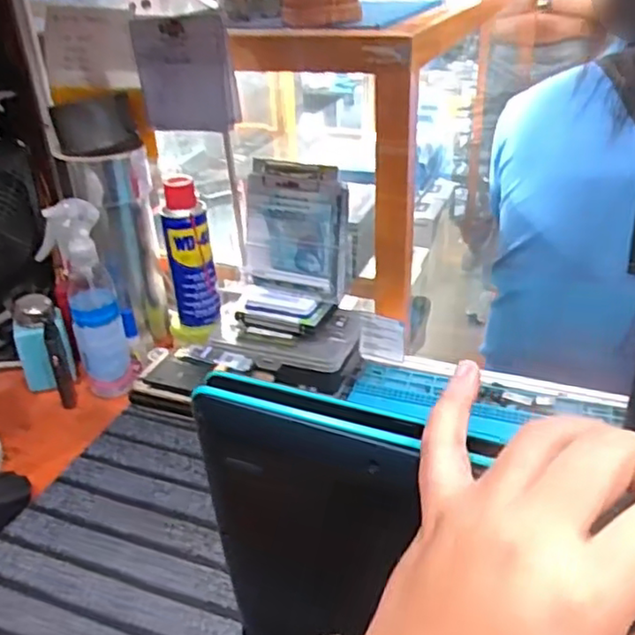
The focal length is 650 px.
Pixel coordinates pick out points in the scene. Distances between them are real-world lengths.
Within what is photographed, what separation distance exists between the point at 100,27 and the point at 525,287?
630 mm

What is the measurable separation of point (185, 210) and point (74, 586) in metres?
0.39

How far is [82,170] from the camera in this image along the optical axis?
2.301 ft

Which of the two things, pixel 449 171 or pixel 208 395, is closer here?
pixel 208 395

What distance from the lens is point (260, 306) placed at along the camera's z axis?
0.73 meters

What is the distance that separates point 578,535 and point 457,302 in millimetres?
1385

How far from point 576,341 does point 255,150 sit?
0.85 metres

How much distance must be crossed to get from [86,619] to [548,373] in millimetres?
688

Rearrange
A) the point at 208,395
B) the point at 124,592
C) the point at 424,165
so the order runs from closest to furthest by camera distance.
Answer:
the point at 208,395 < the point at 124,592 < the point at 424,165

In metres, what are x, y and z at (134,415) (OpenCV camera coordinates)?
(-0.200, 0.107, 0.714)

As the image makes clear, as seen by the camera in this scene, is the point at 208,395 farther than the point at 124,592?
No

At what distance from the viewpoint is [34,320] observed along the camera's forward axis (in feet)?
2.36

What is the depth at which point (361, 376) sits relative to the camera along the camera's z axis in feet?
2.39

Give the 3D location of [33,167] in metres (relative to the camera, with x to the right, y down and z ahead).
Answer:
(-0.344, -0.182, 0.792)

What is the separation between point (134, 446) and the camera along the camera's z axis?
0.67 m

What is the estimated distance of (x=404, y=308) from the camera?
0.75m

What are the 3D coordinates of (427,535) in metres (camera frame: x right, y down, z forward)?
(0.044, 0.087, 0.260)

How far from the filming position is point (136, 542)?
564mm

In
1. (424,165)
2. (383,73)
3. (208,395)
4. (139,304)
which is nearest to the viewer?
(208,395)

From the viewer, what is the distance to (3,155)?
0.75 m

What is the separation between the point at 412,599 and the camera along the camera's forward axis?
244mm

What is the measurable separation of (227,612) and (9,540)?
21.3 centimetres

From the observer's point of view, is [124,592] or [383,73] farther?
[383,73]
